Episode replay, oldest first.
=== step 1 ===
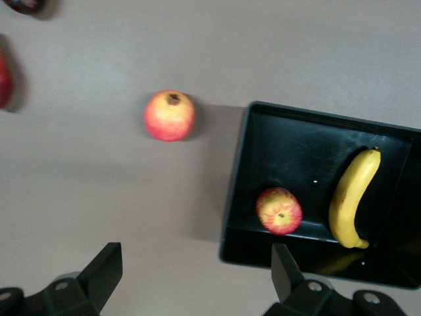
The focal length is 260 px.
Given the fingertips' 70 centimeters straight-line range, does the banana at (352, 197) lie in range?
Yes.

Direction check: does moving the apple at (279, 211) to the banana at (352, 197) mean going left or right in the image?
Right.

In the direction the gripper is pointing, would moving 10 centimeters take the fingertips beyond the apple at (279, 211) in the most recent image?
No.

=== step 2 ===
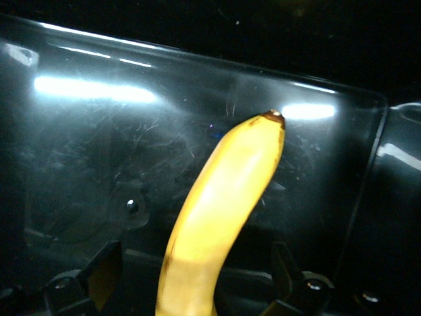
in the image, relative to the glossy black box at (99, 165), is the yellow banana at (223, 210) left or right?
Right.

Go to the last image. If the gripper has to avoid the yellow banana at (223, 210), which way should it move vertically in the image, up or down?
Down.

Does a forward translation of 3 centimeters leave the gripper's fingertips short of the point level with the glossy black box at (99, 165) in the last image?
No.

